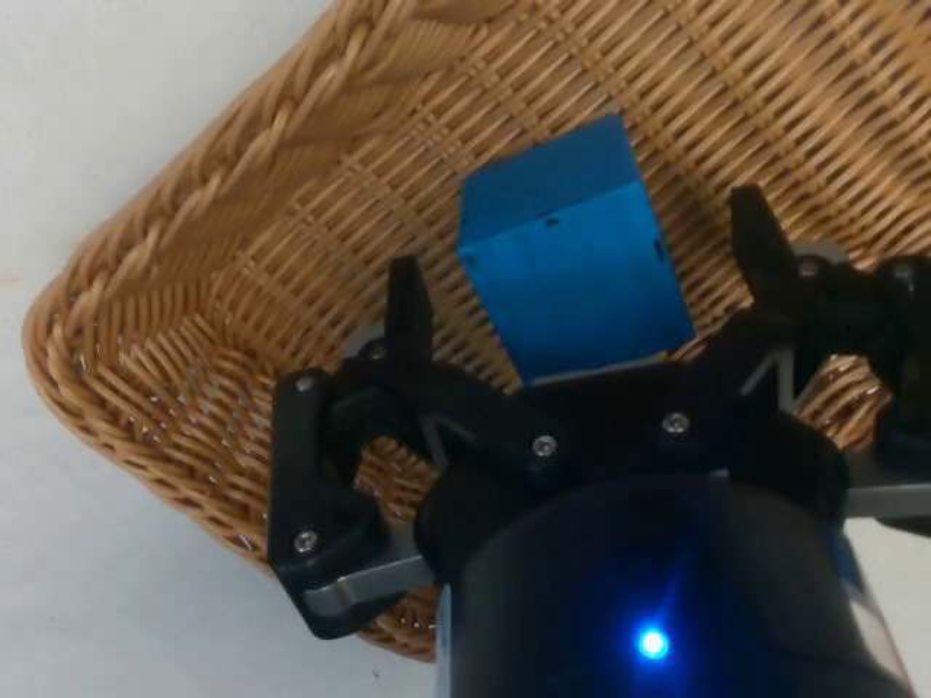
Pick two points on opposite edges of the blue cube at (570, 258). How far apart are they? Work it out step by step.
Actual span: about 4.9 cm
Edge pixels: (476, 292), (660, 227)
Span in the image = sqrt((660 - 476)^2 + (292 - 227)^2) = 195 px
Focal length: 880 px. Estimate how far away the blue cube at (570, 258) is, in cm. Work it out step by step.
Distance from the camera = focal length * actual span / span in the image = 880 * 4.9 / 195 = 22.1 cm
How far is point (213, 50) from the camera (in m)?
0.266
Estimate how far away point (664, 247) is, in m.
0.222
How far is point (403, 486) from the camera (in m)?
0.329
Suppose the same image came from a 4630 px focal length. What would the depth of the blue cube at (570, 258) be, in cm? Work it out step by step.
Distance from the camera = focal length * actual span / span in the image = 4630 * 4.9 / 195 = 116.3 cm
